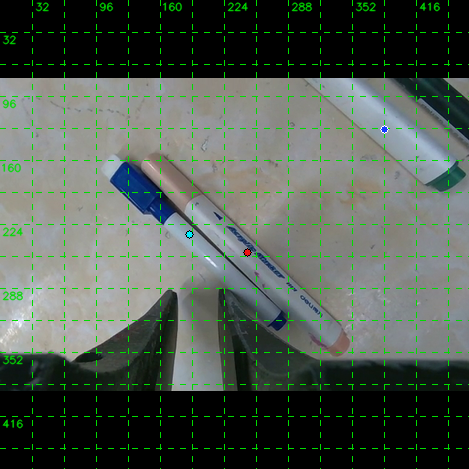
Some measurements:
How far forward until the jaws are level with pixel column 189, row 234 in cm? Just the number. 2.0
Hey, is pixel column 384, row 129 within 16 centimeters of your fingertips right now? yes
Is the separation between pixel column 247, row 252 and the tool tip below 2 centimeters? no
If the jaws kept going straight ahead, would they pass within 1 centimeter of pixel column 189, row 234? no
